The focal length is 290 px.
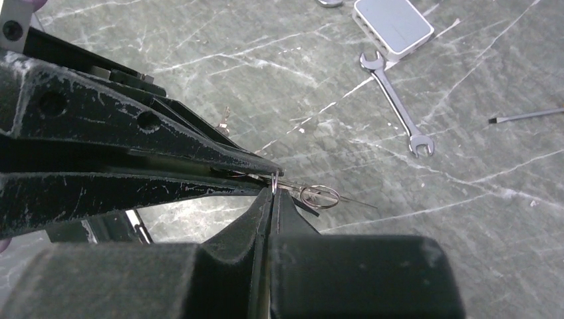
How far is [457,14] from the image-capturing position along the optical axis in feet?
1.40

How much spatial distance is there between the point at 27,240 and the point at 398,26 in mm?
600

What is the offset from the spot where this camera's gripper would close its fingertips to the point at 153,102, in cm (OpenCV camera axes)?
(-6.4, -4.8, 0.0)

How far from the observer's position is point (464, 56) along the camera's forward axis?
0.41 meters

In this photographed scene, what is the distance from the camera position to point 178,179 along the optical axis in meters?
0.13

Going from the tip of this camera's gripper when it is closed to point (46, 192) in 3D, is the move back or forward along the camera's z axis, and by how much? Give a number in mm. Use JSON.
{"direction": "back", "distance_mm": 59}

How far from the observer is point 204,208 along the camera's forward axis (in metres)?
0.40

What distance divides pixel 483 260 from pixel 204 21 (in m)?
0.52

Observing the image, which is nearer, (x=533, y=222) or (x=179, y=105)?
(x=179, y=105)

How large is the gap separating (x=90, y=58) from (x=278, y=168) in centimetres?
10.3

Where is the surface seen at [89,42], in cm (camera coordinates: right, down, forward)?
(-31.7, -18.5, 45.7)

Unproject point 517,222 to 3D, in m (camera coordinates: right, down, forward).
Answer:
(0.296, 0.084, 0.368)

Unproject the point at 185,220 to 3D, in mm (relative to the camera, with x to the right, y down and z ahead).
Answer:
(-140, 86, 394)

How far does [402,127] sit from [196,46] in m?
0.33

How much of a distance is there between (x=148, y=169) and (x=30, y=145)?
0.04 meters

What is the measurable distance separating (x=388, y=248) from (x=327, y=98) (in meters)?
0.40

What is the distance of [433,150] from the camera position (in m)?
0.39

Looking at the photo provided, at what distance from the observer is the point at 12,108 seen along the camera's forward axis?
0.08m

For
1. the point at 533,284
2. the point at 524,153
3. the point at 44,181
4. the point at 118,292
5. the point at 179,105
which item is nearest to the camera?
the point at 118,292

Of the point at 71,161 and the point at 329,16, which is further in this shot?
the point at 329,16

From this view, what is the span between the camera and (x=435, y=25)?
0.43 meters

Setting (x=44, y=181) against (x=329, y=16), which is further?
(x=329, y=16)

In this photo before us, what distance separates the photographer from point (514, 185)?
14.84 inches

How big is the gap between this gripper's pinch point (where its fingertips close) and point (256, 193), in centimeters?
1.6

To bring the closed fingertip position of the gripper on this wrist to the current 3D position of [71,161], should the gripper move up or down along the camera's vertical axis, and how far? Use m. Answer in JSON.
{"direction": "up", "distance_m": 0.018}

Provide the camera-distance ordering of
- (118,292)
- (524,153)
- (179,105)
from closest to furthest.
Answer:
(118,292) → (179,105) → (524,153)

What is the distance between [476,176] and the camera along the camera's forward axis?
382mm
